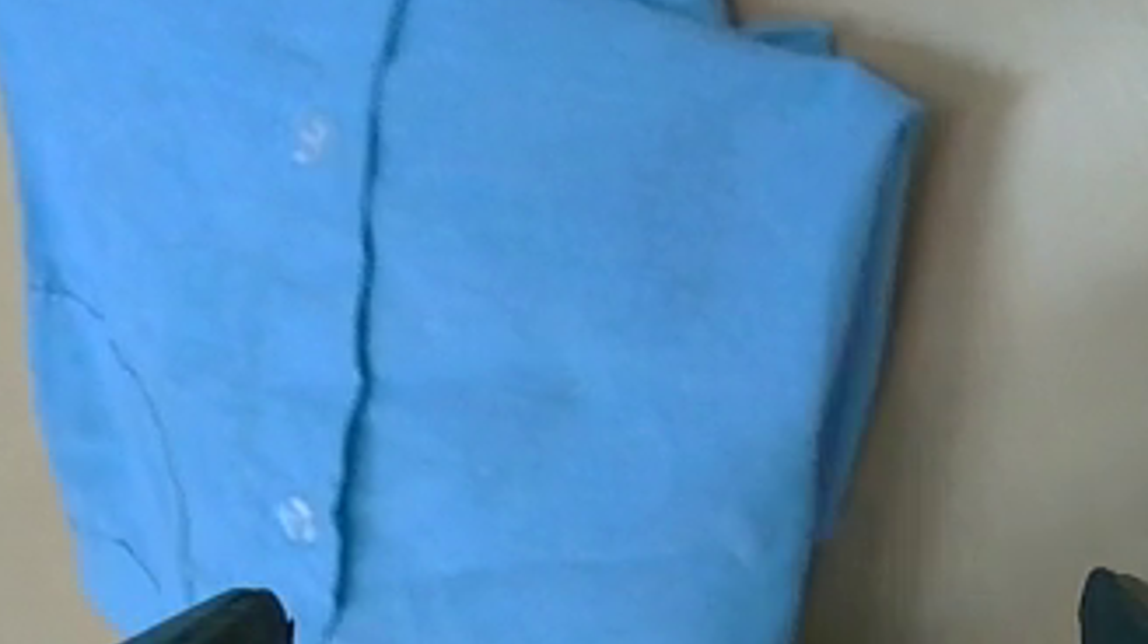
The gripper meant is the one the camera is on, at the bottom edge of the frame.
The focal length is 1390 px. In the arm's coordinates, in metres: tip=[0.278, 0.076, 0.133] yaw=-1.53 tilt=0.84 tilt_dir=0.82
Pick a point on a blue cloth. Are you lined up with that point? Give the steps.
Blue cloth: pixel (460, 271)
Where the gripper would land if lowered straight down: (1094, 390)
Error right in the picture: about -0.117 m
Error up in the picture: about 0.012 m
Picture right, in the arm's axes = (cos(yaw), sin(yaw)) = (cos(-1.53), sin(-1.53)) = (0.041, -0.999)
Picture up, in the arm's axes = (-sin(yaw), cos(yaw)) = (0.999, 0.041)
Move = error right * picture right + error up * picture up = -0.117 * (0.041, -0.999) + 0.012 * (0.999, 0.041) = (0.007, 0.117) m
New position = tip + move = (0.278, 0.076) + (0.007, 0.117) = (0.285, 0.193) m
Length of the move = sqrt(0.007^2 + 0.117^2) = 0.117 m
Lined up (within 0.02 m)? 0.117 >= 0.02, so no
